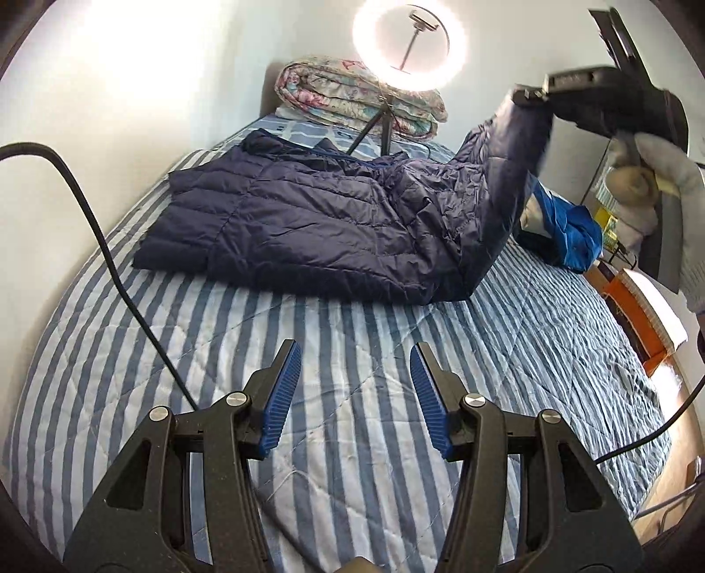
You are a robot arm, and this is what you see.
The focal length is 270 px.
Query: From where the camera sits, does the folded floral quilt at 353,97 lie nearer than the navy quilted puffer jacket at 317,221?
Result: no
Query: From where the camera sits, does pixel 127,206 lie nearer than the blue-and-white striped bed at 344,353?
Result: no
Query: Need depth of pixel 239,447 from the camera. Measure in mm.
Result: It's about 61 millimetres away.
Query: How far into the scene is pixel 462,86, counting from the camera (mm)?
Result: Roughly 1283 millimetres.
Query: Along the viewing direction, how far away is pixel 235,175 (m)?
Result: It's roughly 0.360 metres from the lens.
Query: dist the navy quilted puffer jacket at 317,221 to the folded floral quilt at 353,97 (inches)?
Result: Roughly 36.5 inches.
